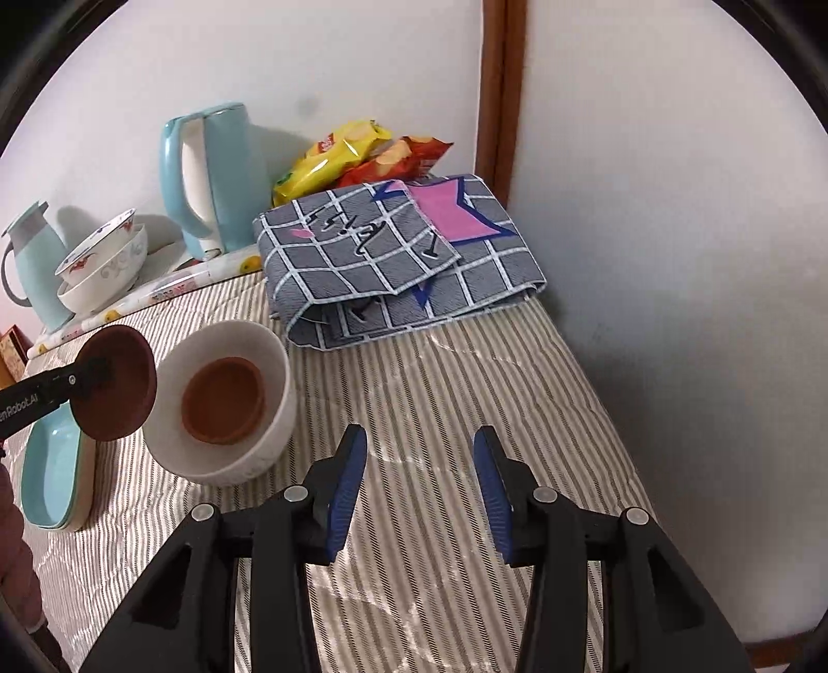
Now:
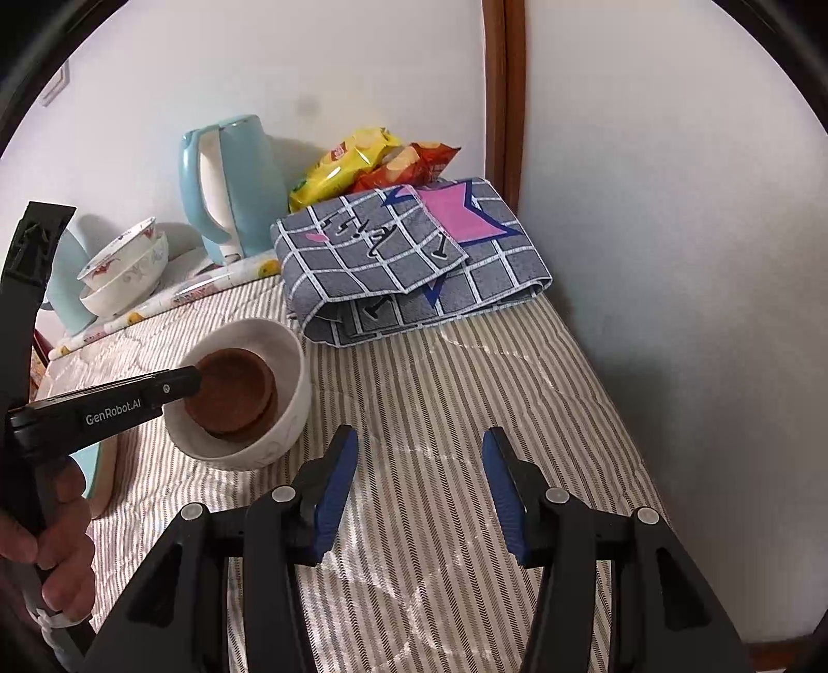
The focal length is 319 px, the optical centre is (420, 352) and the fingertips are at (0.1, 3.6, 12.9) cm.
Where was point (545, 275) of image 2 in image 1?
[539, 278]
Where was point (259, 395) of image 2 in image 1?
[251, 403]
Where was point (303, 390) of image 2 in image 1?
[289, 397]
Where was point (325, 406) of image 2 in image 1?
[311, 414]
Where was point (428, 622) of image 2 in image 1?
[426, 637]
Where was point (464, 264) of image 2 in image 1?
[456, 264]
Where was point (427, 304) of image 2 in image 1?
[417, 305]
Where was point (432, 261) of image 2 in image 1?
[422, 260]
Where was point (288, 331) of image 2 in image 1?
[271, 333]
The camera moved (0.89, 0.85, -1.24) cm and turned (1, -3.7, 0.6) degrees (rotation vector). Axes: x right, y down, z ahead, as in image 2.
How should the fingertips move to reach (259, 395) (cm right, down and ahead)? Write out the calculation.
Match in image 1: (251, 403)
Lens distortion: too large to triangulate
Depth ≈ 20.6 cm
Right of the camera ≈ -11.5 cm
Down from the camera ≈ 3.1 cm
Offset = (right, down, depth) - fingertips = (-11.5, 3.1, 20.6) - (0.1, 3.6, 12.9) = (-11.6, -0.5, 7.7) cm
Between the fingers? no
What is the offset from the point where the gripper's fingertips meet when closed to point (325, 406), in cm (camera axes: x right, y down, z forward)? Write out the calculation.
Match in image 1: (311, 414)
Lens distortion: small
With the camera's turn undone = (311, 414) rotated by (-1, 3.7, -0.6) degrees = (334, 420)
Shift in y = 420 - 406 = 14 px
Pixels from centre = 420 - 352 = 68 px
Depth = (focal length · move down - pixels from centre · move ahead) / shift = (319 · 0.85 - 68 · (-1.24)) / 14 = (271.15 - (-84.32)) / 14 = 355.47 / 14 = 25.4 cm
Right of the camera ≈ -7.9 cm
Down from the camera ≈ 4.5 cm
Offset = (right, down, depth) - fingertips = (-7.9, 4.5, 25.4) - (0.1, 3.6, 12.9) = (-8.0, 0.9, 12.5) cm
Between the fingers? no
